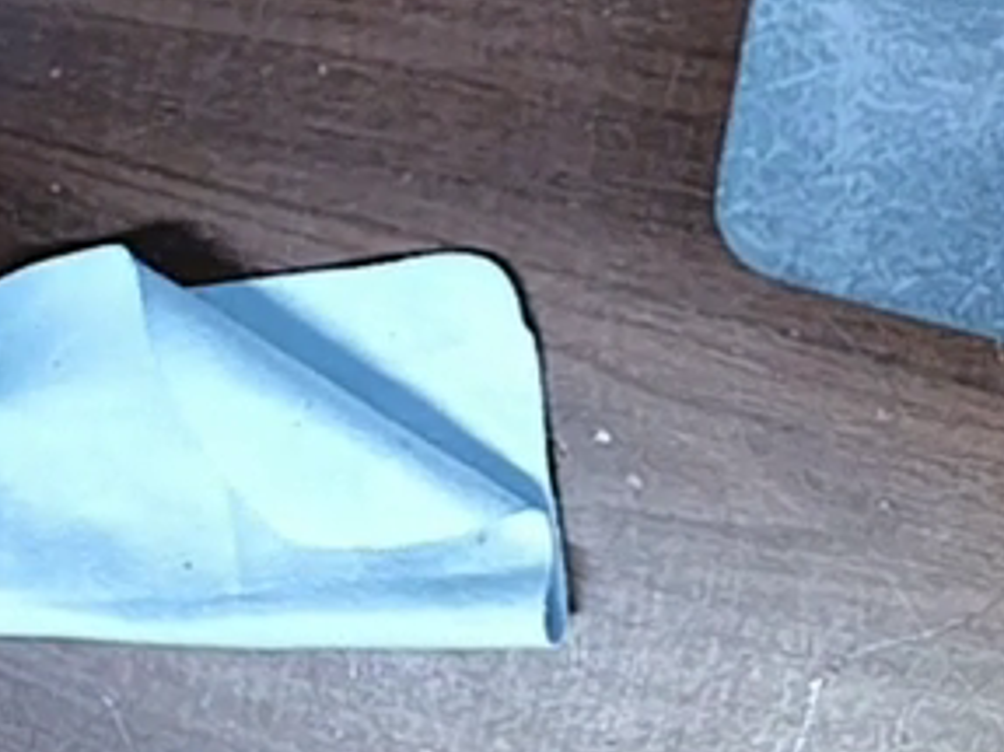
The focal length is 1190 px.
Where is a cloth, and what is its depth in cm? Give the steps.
Location: (271, 459)
Edges: (204, 645), (210, 288)
Apparent span = √((210 − 204)² + (645 − 288)²) = 357 px
Physical span ≈ 5.9 cm
Depth = focal length × physical span ÷ apparent span = 1190 × 5.9 ÷ 357 = 19.7 cm
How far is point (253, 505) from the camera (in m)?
0.186
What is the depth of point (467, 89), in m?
0.169
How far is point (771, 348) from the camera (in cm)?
15.3
